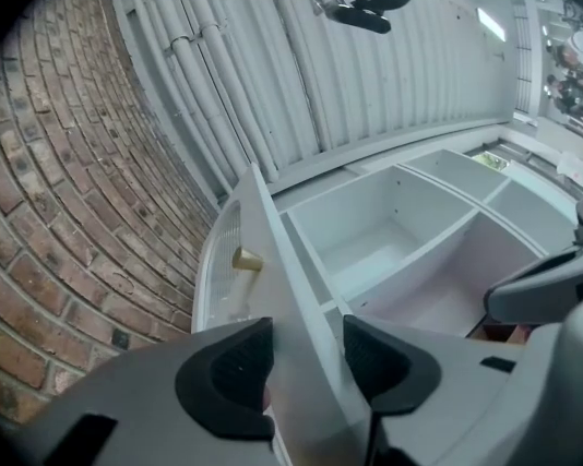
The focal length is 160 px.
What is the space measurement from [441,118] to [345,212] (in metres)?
2.374

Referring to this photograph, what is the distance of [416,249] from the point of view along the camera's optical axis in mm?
480

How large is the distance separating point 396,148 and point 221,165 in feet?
4.973

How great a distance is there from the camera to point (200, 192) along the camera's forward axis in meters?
0.917

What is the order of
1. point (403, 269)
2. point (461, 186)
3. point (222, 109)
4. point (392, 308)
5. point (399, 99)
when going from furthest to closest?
point (399, 99) > point (222, 109) > point (461, 186) > point (392, 308) > point (403, 269)

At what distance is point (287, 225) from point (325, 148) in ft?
3.922

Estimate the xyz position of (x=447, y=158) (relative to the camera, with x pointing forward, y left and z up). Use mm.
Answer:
(463, -610, 314)

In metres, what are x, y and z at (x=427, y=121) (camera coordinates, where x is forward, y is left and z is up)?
(1.382, -1.575, 1.387)

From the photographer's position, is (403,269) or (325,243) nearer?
(403,269)

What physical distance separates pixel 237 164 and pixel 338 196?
2.150ft

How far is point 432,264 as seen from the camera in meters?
0.295

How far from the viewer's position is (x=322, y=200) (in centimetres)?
49.1

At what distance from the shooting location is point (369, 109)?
4.034ft

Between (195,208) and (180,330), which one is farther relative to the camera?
(195,208)

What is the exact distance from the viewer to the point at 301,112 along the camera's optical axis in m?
1.161

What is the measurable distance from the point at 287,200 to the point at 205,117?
2.448 ft

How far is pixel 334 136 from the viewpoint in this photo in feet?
4.370

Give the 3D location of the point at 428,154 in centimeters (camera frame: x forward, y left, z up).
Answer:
(47.3, -51.1, 31.3)

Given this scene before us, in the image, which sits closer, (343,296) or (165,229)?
(343,296)

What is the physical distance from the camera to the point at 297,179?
1271 mm

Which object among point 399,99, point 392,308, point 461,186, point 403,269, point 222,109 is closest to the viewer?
point 403,269

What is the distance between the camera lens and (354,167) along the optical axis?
124.5 cm

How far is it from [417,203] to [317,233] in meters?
0.351
